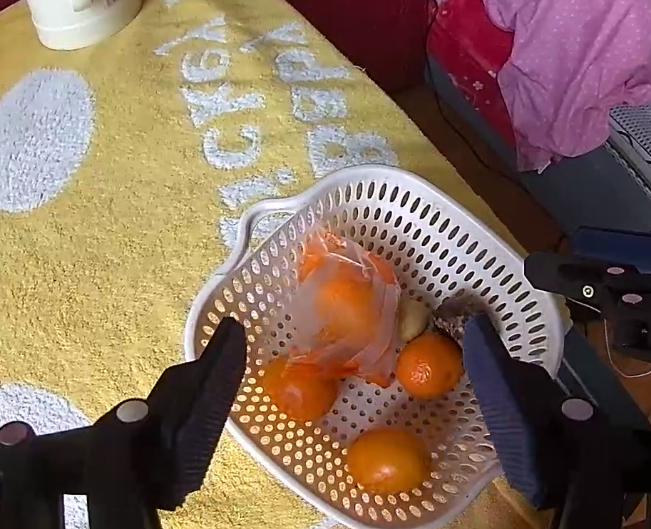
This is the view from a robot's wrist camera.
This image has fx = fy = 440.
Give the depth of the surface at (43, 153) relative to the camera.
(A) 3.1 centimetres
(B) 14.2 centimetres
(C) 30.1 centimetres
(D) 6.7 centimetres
C
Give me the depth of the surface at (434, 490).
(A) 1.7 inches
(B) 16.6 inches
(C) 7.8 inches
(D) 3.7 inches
C
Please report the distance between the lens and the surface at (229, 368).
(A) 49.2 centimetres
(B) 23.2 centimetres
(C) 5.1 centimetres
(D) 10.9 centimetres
D
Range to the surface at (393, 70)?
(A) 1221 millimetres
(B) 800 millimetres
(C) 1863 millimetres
A
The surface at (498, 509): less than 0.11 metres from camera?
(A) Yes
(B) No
B
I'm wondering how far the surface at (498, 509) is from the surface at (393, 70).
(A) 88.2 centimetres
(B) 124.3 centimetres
B
